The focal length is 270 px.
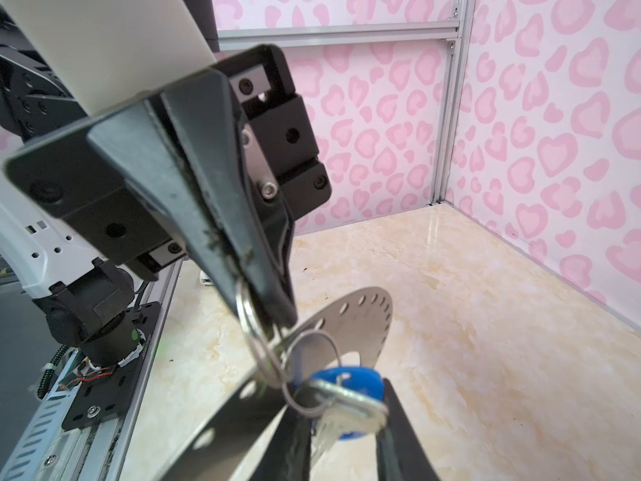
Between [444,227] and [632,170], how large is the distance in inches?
13.01

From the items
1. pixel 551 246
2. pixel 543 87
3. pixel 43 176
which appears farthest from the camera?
pixel 551 246

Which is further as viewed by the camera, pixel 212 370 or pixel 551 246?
pixel 551 246

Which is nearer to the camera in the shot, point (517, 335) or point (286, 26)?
point (517, 335)

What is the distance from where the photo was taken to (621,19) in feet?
1.154

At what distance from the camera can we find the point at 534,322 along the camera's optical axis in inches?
15.82

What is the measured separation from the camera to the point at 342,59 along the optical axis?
2.000ft

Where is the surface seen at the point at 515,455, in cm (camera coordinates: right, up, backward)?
(21.2, -21.7, -27.3)

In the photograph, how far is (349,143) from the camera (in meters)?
0.701

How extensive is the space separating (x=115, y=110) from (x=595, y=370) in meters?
0.534

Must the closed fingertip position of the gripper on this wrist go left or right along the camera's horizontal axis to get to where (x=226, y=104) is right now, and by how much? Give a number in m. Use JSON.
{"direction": "left", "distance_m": 0.037}

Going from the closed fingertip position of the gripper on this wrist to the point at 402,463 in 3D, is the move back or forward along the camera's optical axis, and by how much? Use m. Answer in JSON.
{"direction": "back", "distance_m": 0.035}

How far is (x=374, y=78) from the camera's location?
0.641 m

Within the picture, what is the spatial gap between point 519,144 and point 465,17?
0.988 feet

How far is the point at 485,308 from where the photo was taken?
1.428 feet

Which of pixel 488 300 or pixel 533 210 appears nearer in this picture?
pixel 488 300

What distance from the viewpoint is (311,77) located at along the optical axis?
2.024ft

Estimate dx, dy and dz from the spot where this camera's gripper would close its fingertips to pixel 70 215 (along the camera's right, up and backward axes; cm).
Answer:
(-10.0, 6.0, -1.2)

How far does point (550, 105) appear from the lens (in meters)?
0.464

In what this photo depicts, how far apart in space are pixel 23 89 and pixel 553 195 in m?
0.703

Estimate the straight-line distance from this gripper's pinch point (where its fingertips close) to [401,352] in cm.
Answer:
33.3

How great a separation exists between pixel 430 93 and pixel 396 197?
10.68 inches

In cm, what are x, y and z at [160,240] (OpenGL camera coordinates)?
(-7.1, 0.0, -12.8)

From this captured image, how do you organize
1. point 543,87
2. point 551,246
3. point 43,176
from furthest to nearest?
point 551,246 → point 543,87 → point 43,176

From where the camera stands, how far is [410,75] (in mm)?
651

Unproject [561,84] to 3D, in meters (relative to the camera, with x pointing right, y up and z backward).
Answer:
(0.425, 0.256, -0.440)

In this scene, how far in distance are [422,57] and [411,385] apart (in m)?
0.673
